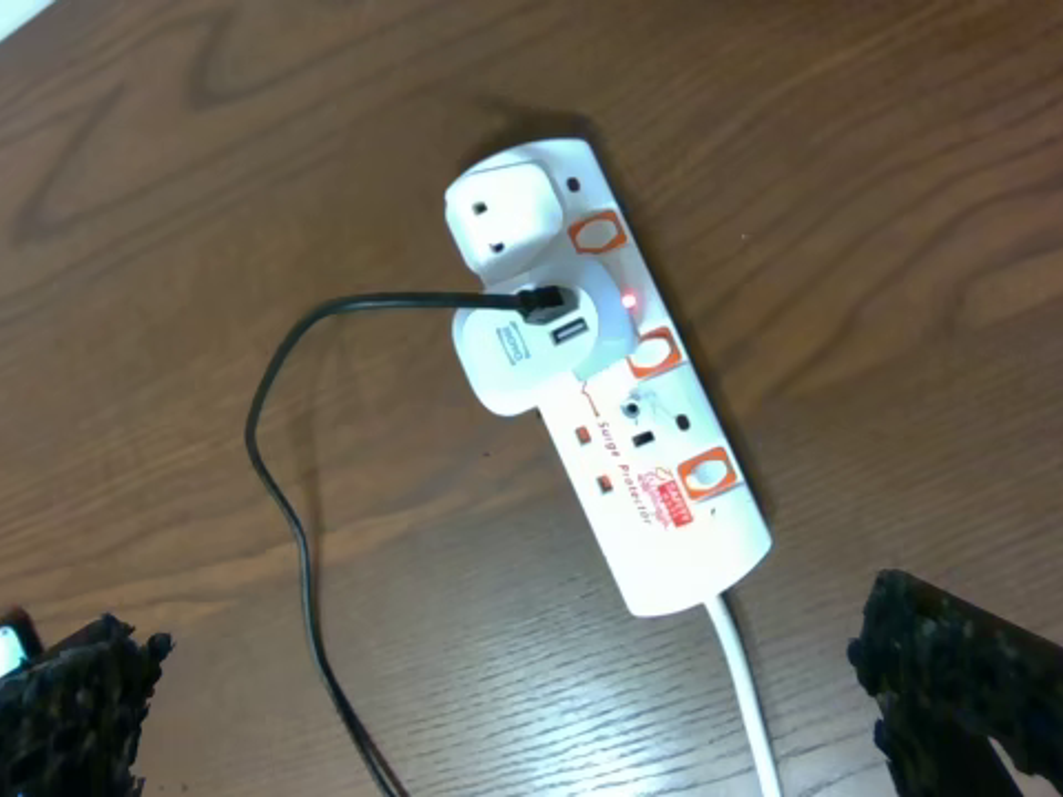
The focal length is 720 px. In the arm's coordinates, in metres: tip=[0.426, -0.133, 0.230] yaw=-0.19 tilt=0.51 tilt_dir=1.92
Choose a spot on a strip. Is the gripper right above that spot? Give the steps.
Strip: pixel (658, 479)
Where the gripper would land: (614, 480)
Gap right in the picture ≈ 0.018 m
Gap up in the picture ≈ 0.001 m
Picture right, in the arm's axes = (cos(yaw), sin(yaw)) = (cos(-0.19), sin(-0.19)) = (0.982, -0.189)
Picture up, in the arm's axes = (-sin(yaw), cos(yaw)) = (0.189, 0.982)
Move = gap right × picture right + gap up × picture up = 0.018 × (0.982, -0.189) + 0.001 × (0.189, 0.982) = (0.018, -0.002) m
Goal = tip + move = (0.426, -0.133) + (0.018, -0.002) = (0.444, -0.135) m
Length of the move = √(0.018² + (-0.002)²) = 0.018 m
Lined up (within 0.02 m)? 0.018 < 0.02, so yes
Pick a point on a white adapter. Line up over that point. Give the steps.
White adapter: pixel (519, 361)
Where the gripper would land: (614, 480)
Gap right in the picture ≈ -0.034 m
Gap up in the picture ≈ 0.048 m
Picture right, in the arm's axes = (cos(yaw), sin(yaw)) = (cos(-0.19), sin(-0.19)) = (0.982, -0.189)
Picture up, in the arm's axes = (-sin(yaw), cos(yaw)) = (0.189, 0.982)
Move = gap right × picture right + gap up × picture up = -0.034 × (0.982, -0.189) + 0.048 × (0.189, 0.982) = (-0.024, 0.054) m
Goal = tip + move = (0.426, -0.133) + (-0.024, 0.054) = (0.402, -0.079) m
Length of the move = √((-0.024)² + 0.054²) = 0.059 m
Lined up already (within 0.02 m)? 0.059 ≥ 0.02, so no
